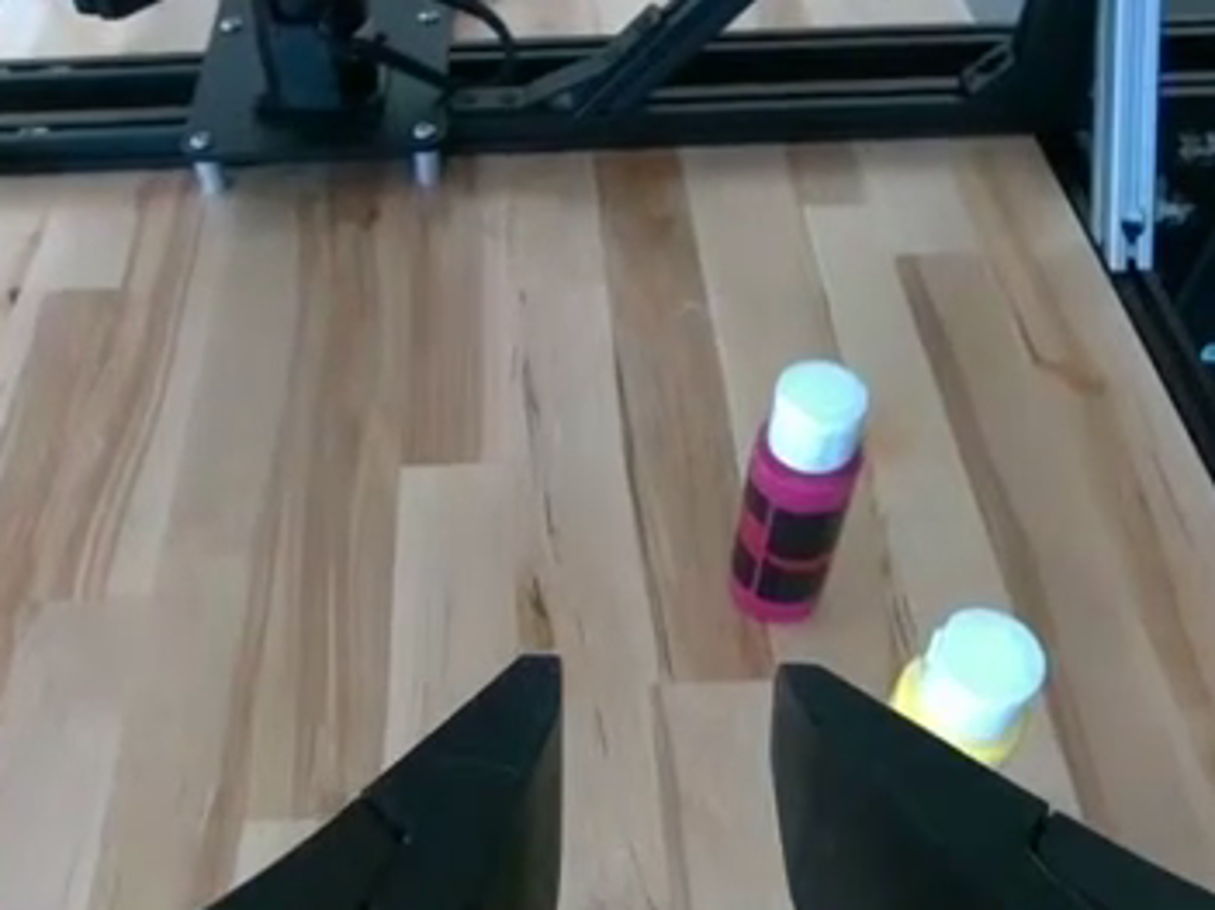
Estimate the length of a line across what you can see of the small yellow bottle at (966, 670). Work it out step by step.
Actual span: about 2.6 cm
Opposite edges: (928, 646), (1025, 708)
Span in the image = sqrt((1025 - 928)^2 + (708 - 646)^2) = 115 px
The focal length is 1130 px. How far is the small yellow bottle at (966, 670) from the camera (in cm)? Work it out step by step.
Distance from the camera = focal length * actual span / span in the image = 1130 * 2.6 / 115 = 25.5 cm
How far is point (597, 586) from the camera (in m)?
0.41
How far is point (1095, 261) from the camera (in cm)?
50.9
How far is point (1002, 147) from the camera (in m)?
0.56
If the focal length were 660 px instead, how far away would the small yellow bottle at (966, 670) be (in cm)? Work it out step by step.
Distance from the camera = focal length * actual span / span in the image = 660 * 2.6 / 115 = 14.9 cm
